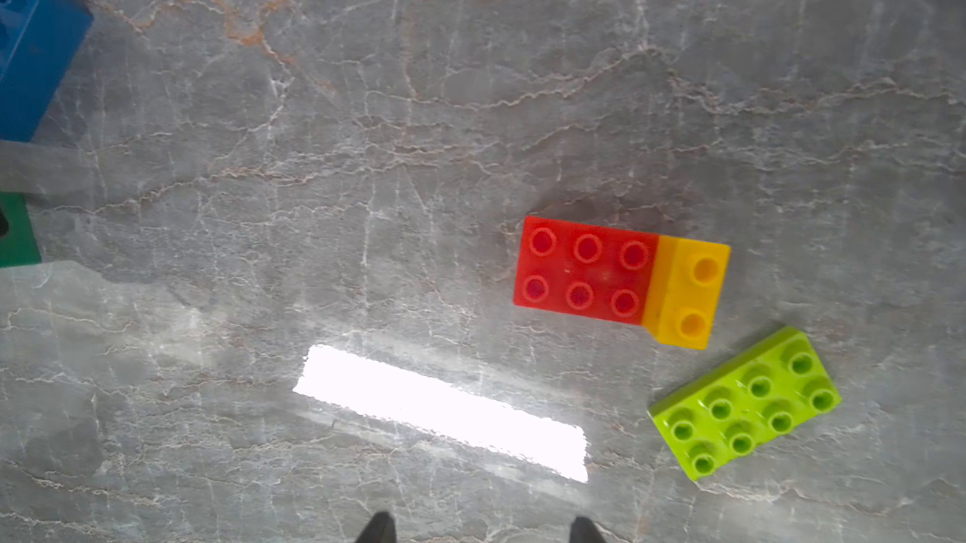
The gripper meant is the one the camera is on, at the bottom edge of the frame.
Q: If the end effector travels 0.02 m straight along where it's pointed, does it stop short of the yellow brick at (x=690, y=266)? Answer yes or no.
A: Yes.
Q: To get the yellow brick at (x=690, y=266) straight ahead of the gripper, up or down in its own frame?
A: It's up.
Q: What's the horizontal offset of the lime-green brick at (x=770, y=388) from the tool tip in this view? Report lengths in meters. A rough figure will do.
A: 0.11 m right or so.
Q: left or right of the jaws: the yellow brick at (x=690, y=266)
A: Pretty sure it's right.
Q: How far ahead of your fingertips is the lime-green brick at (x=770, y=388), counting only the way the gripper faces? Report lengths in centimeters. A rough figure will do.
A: 6 cm or so.
